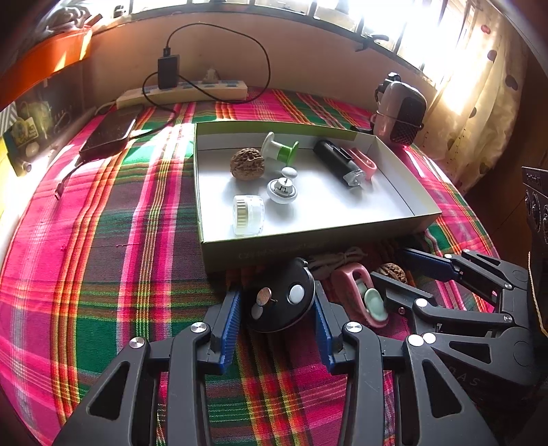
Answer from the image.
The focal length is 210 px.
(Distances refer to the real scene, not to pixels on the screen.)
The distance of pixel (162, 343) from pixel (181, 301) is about 4.8 cm.
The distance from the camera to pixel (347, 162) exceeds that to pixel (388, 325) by 7.9 cm.
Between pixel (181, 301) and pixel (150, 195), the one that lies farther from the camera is pixel (150, 195).
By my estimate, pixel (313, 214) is 18.0 cm from the camera.
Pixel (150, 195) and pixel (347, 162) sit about 19.9 cm from each other.
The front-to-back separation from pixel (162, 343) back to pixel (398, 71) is 33.6 cm.
